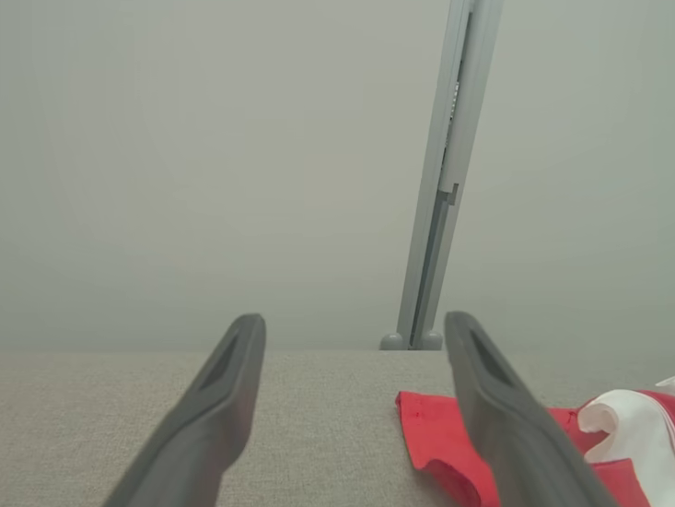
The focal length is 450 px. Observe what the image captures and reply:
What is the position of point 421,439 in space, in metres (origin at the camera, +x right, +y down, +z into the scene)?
(0.058, 0.129, 0.301)

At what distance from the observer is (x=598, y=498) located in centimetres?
5.7

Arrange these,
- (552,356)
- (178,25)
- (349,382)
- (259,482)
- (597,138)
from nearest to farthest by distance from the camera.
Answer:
(259,482) < (349,382) < (552,356) < (178,25) < (597,138)

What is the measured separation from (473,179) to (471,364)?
0.66 meters

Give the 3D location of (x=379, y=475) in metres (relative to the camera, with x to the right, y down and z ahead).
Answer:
(0.027, 0.140, 0.274)

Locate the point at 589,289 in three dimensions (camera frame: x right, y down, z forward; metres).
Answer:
(0.461, 0.066, 0.797)

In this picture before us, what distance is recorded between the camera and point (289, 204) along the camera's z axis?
66.3cm

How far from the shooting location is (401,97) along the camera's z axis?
0.64 meters

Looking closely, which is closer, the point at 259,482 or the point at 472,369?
the point at 472,369

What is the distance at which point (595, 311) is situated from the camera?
816 millimetres

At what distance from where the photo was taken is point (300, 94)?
62.1 cm

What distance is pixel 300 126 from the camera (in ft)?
2.08

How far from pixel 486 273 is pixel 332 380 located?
0.46 m

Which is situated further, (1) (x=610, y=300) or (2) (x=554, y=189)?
(1) (x=610, y=300)

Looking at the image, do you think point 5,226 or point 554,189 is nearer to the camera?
point 5,226

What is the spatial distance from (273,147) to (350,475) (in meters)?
0.47

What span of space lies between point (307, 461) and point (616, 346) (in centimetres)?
80.4

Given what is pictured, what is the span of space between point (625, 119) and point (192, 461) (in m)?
0.83

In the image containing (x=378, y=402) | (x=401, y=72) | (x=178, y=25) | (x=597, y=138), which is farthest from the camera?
(x=597, y=138)

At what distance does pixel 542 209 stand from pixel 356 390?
52.0 centimetres

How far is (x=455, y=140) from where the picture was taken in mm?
680

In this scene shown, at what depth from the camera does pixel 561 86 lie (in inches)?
26.45

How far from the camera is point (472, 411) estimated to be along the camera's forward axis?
0.263 ft
